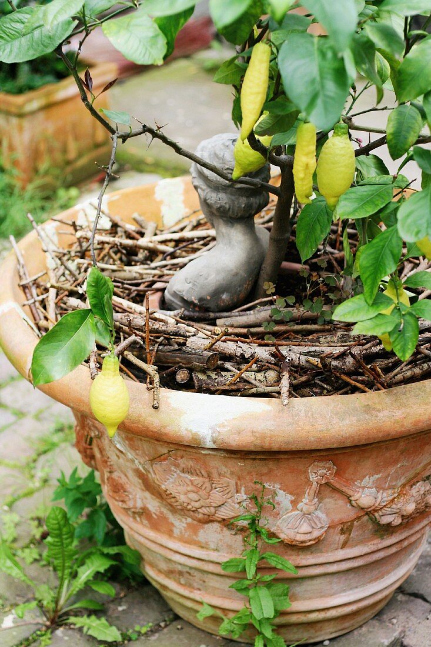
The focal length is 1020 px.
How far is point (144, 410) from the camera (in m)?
1.328
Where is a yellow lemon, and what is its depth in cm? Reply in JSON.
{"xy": [254, 86], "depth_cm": 107.0}
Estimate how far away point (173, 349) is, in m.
1.438
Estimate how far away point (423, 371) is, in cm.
140.0
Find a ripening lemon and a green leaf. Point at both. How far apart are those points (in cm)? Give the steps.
Ripening lemon: at (109, 395), depth ≈ 116.1 cm
Green leaf: at (314, 78), depth ≈ 99.9 cm
Offset across the image ≈ 38.7 cm
Depth offset = 116.1 - 99.9 = 16.2 cm
Total distance = √(offset across the image² + depth offset²) = √(38.7² + 16.2²) = 42.0 cm
